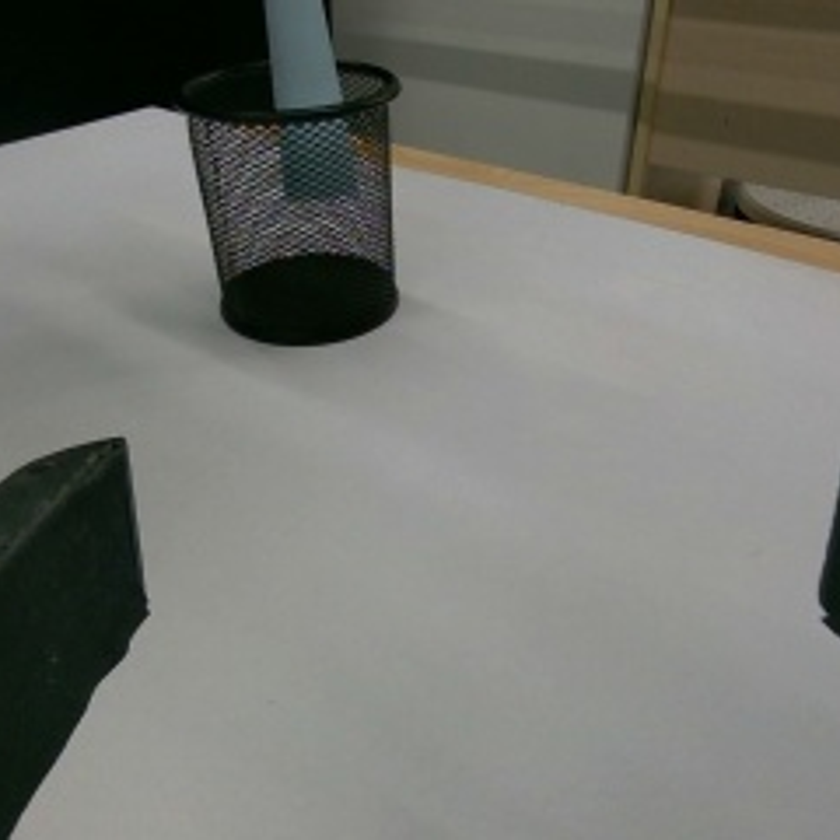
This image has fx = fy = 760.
1. I want to know how far the cup at pixel [295, 229] is from the camera. Roughly is fine.
30 cm
2. How much distance lies between the cup at pixel [295, 229] and the blue handle at pixel [299, 71], point to point? Roughly is fine.
7 cm
3. To grasp the cup at pixel [295, 229], what opening width is needed? Roughly is fine.
8 cm
4. What's the z-distance of the blue handle at pixel [299, 71] from the camera? Roughly is fine.
31 cm
